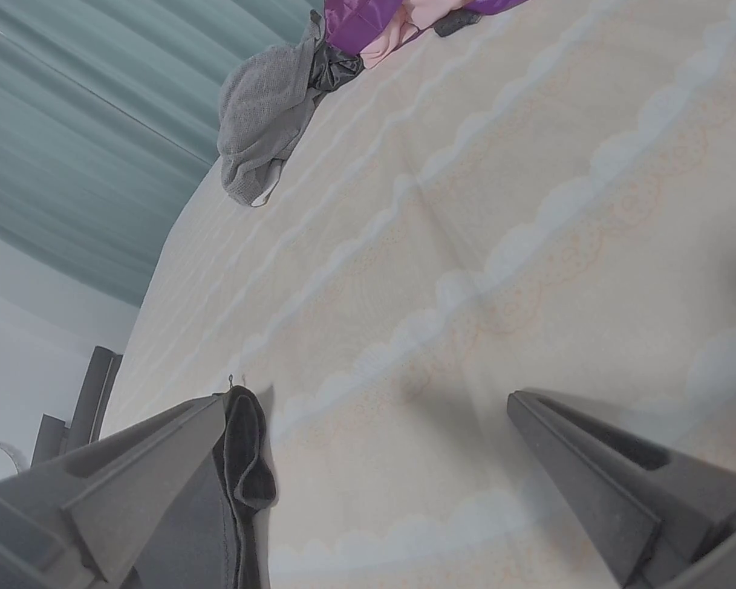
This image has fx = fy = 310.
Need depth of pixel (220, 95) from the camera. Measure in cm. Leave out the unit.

39.2

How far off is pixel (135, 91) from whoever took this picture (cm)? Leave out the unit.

110.6

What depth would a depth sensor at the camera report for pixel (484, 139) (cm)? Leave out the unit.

14.5

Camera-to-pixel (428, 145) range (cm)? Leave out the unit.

17.7

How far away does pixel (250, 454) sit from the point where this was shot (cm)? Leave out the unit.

17.3

